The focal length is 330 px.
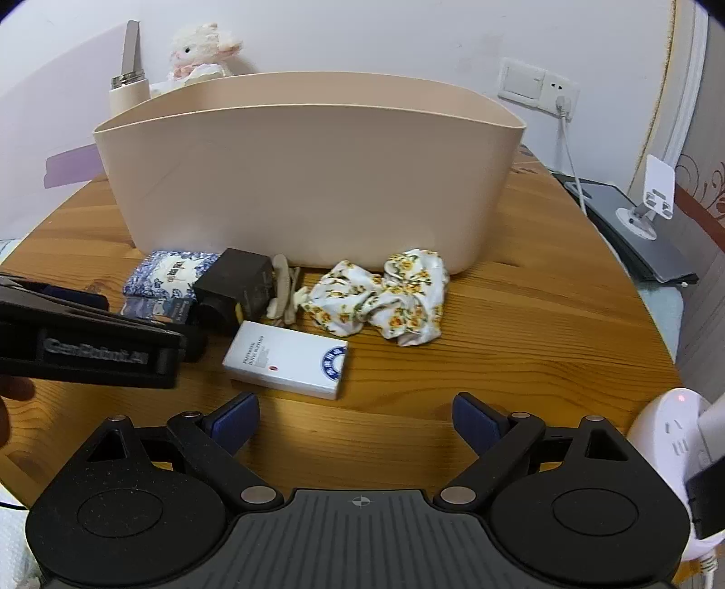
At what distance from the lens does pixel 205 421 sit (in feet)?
0.29

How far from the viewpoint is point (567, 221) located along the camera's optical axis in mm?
333

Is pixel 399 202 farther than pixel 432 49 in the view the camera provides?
No

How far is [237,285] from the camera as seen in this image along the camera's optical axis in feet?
0.56

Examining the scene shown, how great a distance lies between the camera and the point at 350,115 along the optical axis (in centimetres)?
14.0

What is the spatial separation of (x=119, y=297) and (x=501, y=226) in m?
0.34

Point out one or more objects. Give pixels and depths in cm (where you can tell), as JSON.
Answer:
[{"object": "blue-and-white tissue pack", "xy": [170, 272], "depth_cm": 19.1}, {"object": "beige plastic bin", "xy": [308, 181], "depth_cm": 17.1}, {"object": "white power strip", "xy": [675, 435]}, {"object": "white card box", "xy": [288, 360], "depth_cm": 16.1}, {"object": "beige hair clip", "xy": [283, 297], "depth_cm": 19.5}, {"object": "phone stand", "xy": [635, 218], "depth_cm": 45.2}]

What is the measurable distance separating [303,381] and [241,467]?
3.50 inches

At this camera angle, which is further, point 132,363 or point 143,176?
point 143,176

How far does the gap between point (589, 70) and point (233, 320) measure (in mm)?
758

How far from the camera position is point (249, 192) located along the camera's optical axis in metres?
0.18

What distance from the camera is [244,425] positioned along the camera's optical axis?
111 mm

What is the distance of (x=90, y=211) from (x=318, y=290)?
33.7 centimetres

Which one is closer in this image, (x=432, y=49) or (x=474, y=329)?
(x=474, y=329)

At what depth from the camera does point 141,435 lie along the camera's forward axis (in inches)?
3.01

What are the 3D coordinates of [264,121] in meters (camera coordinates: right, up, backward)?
(-0.047, 0.097, -0.142)

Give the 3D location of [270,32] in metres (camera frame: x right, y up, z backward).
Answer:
(-0.170, 0.545, -0.457)

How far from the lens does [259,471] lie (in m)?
0.14
